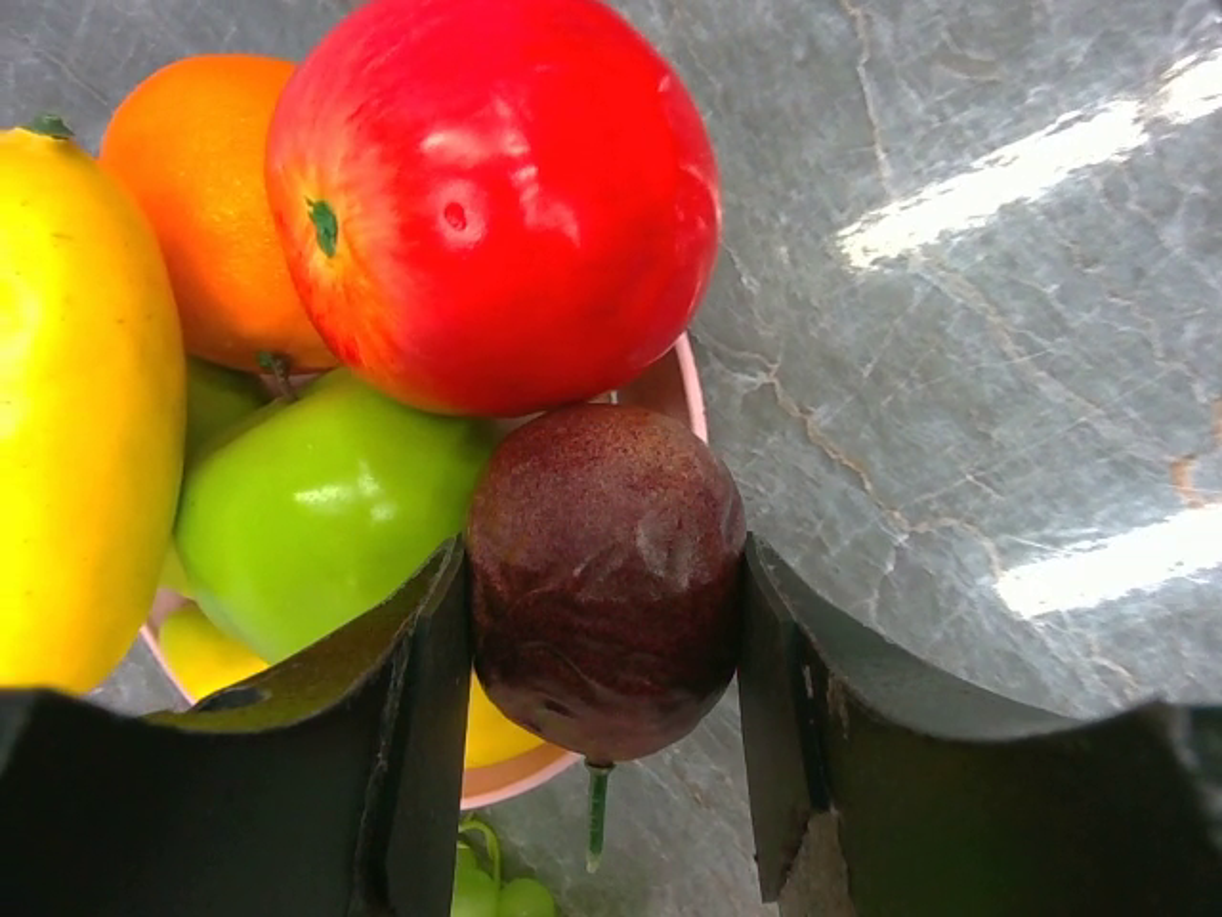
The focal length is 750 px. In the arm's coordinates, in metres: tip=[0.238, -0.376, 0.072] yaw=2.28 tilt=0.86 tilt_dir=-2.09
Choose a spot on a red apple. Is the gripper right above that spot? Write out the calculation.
Red apple: at (493, 170)
Spot straight below the gripper: (613, 554)
Error right in the image ≈ -0.004 m
Error up in the image ≈ 0.066 m
Image right, in the arm's axes = (cos(yaw), sin(yaw)) = (cos(2.28), sin(2.28)) = (-0.651, 0.759)
Image up, in the arm's axes = (-sin(yaw), cos(yaw)) = (-0.759, -0.651)
Move = error right · image right + error up · image up = -0.004 · (-0.651, 0.759) + 0.066 · (-0.759, -0.651) = (-0.047, -0.046) m
Target = tip + move = (0.238, -0.376) + (-0.047, -0.046) = (0.191, -0.422) m
Length of the move = √((-0.047)² + (-0.046)²) = 0.066 m
Lined up (within 0.02 m)? 0.066 ≥ 0.02, so no
